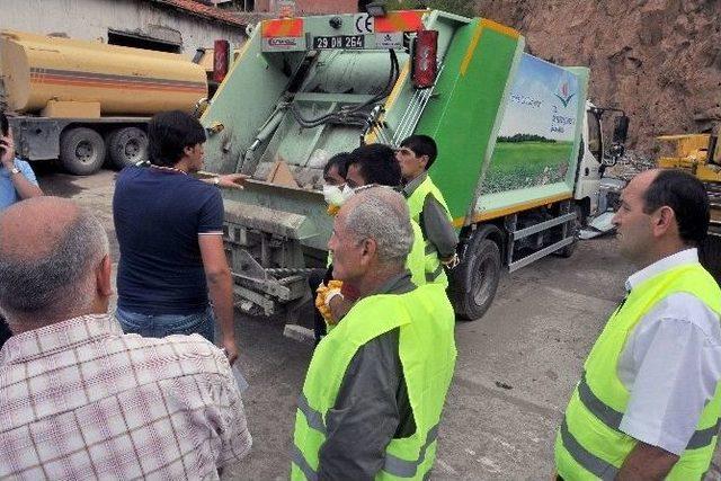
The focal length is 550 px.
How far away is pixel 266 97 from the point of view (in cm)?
471

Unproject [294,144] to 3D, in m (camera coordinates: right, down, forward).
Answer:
(-0.56, -0.81, 4.62)

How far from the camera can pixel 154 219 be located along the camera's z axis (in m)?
2.17

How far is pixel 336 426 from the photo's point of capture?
128 cm

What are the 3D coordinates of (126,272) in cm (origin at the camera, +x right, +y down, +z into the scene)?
(-100, 13, 233)

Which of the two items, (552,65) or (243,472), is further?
(552,65)

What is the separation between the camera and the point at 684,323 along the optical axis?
4.42 ft

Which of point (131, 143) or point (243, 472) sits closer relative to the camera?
point (243, 472)

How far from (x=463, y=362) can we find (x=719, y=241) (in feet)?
10.0

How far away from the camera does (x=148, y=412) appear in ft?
3.19

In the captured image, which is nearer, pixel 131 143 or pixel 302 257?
pixel 302 257

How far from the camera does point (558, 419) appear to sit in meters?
3.35

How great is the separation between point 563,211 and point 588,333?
6.82 ft

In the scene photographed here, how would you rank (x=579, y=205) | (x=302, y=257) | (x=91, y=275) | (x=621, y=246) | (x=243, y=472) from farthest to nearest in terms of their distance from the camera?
1. (x=579, y=205)
2. (x=302, y=257)
3. (x=243, y=472)
4. (x=621, y=246)
5. (x=91, y=275)

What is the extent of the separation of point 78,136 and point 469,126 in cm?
829

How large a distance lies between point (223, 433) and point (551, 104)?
16.5 feet

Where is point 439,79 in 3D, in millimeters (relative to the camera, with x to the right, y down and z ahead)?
(568, -1151, 3898)

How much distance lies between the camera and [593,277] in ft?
20.9

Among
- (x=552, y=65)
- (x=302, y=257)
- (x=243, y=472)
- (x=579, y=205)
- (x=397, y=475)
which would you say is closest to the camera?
(x=397, y=475)

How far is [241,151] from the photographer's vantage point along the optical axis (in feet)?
15.3

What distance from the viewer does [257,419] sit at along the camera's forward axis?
316 cm

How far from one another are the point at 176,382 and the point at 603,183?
24.8 feet

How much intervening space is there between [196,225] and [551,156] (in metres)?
4.41
